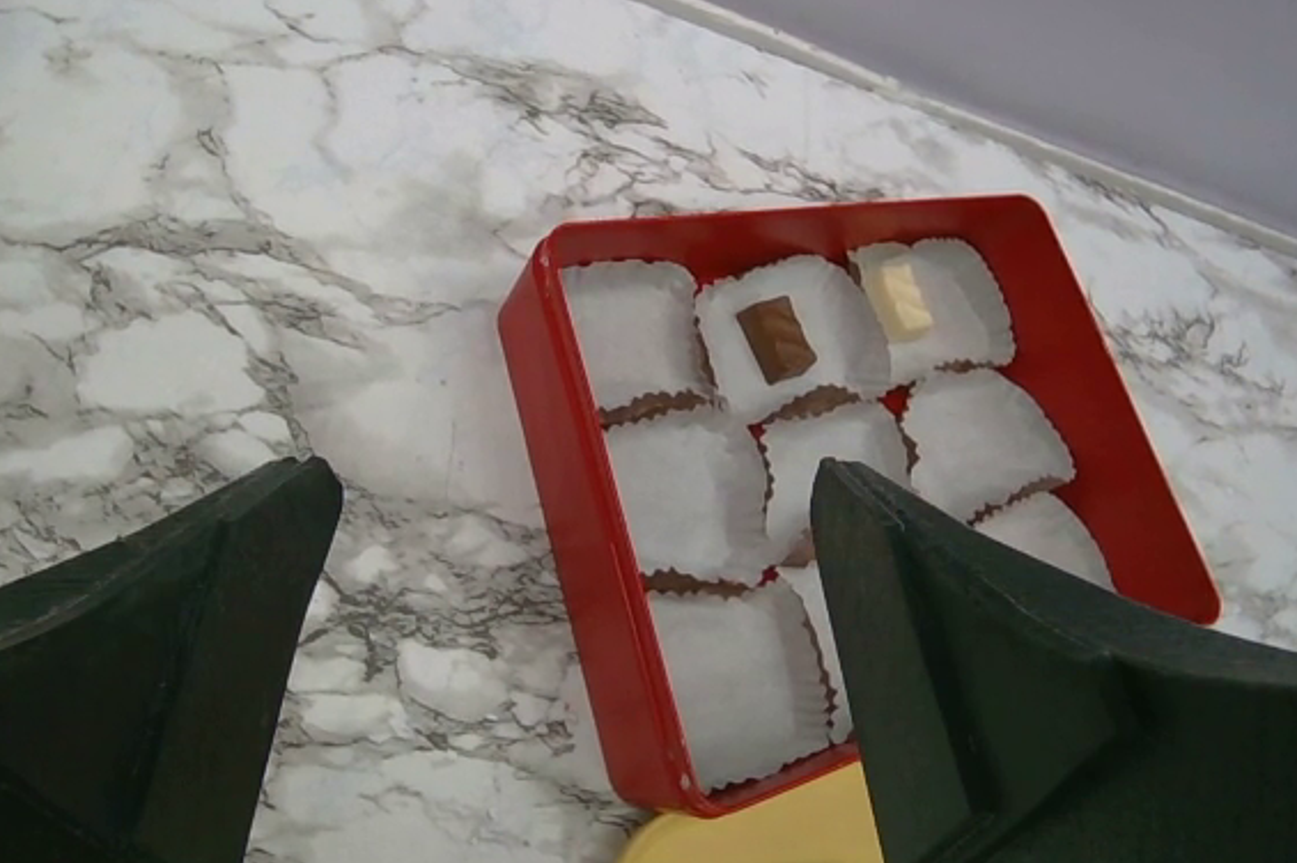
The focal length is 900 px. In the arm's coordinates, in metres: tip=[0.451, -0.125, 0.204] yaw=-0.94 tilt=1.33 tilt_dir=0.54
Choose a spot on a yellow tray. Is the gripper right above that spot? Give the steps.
Yellow tray: pixel (682, 861)
Spot straight below the gripper: (392, 641)
Gap right in the picture ≈ 0.105 m
Gap up in the picture ≈ -0.068 m
Picture right, in the arm's axes = (cos(yaw), sin(yaw)) = (cos(-0.94), sin(-0.94)) = (0.590, -0.808)
Picture up, in the arm's axes = (-sin(yaw), cos(yaw)) = (0.808, 0.590)
Move = gap right * picture right + gap up * picture up = 0.105 * (0.590, -0.808) + (-0.068) * (0.808, 0.590) = (0.007, -0.125) m
Goal = tip + move = (0.451, -0.125) + (0.007, -0.125) = (0.458, -0.250) m
Distance to move = sqrt(0.007^2 + (-0.125)^2) = 0.125 m
Lined up (within 0.02 m)? 0.125 >= 0.02, so no
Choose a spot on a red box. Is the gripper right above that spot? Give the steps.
Red box: pixel (1121, 496)
Spot straight below the gripper: (392, 641)
Gap right in the picture ≈ 0.300 m
Gap up in the picture ≈ 0.070 m
Picture right, in the arm's axes = (cos(yaw), sin(yaw)) = (cos(-0.94), sin(-0.94)) = (0.590, -0.808)
Picture up, in the arm's axes = (-sin(yaw), cos(yaw)) = (0.808, 0.590)
Move = gap right * picture right + gap up * picture up = 0.300 * (0.590, -0.808) + 0.070 * (0.808, 0.590) = (0.234, -0.201) m
Goal = tip + move = (0.451, -0.125) + (0.234, -0.201) = (0.685, -0.326) m
Distance to move = sqrt(0.234^2 + (-0.201)^2) = 0.308 m
Lined up (within 0.02 m)? 0.308 >= 0.02, so no
